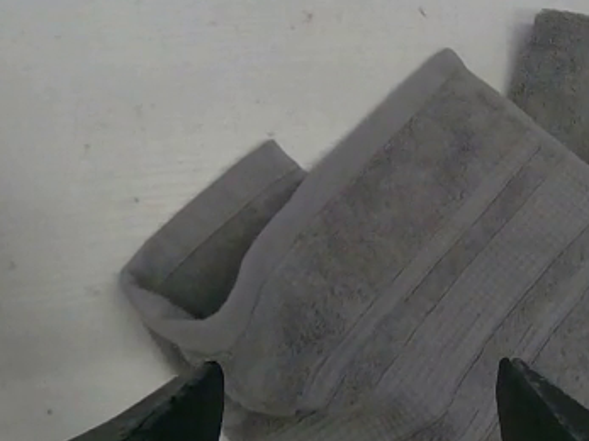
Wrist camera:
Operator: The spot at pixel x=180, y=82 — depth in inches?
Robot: 11.6 inches
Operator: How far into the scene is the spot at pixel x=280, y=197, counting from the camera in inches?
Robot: 11.8 inches
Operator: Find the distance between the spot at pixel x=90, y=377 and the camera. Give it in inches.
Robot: 10.8 inches
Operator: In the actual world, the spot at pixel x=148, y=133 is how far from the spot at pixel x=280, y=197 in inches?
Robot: 2.4 inches
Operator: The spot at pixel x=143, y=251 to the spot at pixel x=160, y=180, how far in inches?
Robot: 1.2 inches
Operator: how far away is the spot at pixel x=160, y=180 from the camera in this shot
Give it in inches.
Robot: 11.4 inches
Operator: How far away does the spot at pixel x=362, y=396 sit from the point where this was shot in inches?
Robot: 10.2 inches
